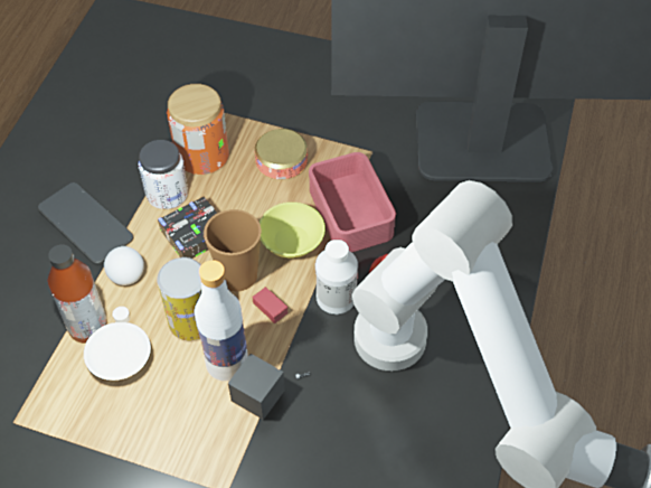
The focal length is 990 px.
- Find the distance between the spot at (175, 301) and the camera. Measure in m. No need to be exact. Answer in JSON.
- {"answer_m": 1.3}
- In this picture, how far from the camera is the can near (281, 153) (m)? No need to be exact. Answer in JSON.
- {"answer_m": 1.6}
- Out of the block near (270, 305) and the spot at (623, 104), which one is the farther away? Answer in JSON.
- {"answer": "spot at (623, 104)"}
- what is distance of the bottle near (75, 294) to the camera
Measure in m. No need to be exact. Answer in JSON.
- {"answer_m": 1.3}
